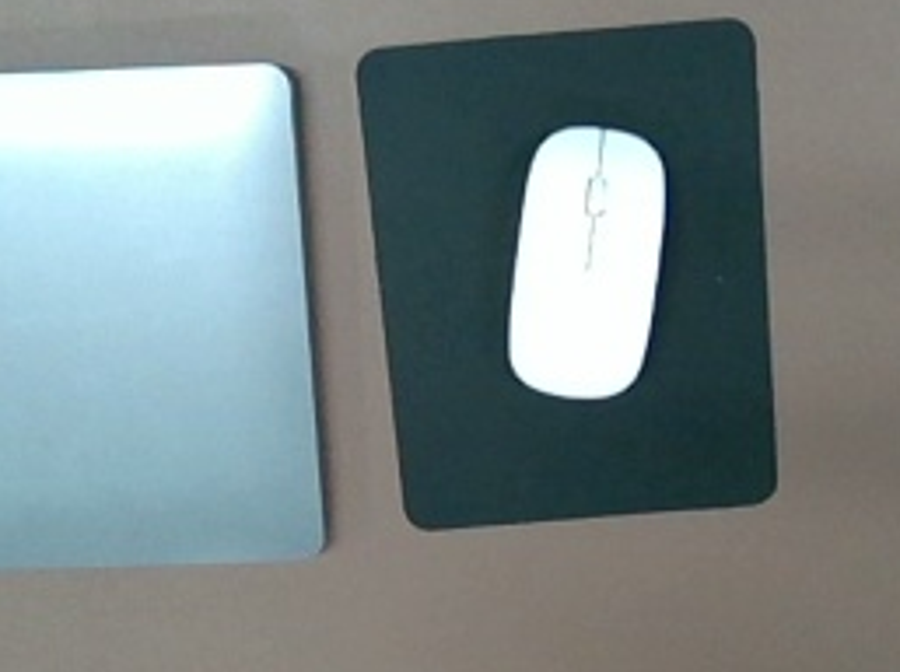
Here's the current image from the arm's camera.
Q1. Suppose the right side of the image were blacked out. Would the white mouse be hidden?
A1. Yes.

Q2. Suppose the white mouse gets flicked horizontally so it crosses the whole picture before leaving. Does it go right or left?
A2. Left.

